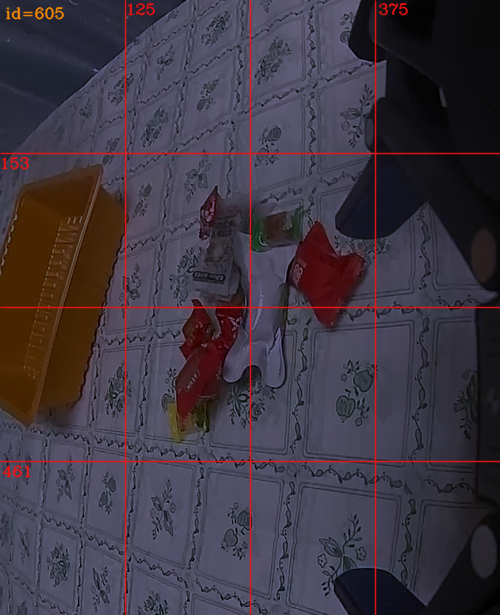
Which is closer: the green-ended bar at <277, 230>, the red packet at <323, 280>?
the red packet
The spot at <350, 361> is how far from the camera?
0.314 meters
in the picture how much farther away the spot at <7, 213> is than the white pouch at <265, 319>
0.504 meters
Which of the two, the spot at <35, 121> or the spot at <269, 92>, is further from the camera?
the spot at <35, 121>
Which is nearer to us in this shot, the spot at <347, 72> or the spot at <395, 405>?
the spot at <395, 405>
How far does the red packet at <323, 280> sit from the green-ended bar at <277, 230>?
0.068 meters
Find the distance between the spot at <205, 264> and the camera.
0.389 meters
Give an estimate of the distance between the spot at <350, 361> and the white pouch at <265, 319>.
0.067 meters
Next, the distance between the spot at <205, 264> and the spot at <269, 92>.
0.173 meters
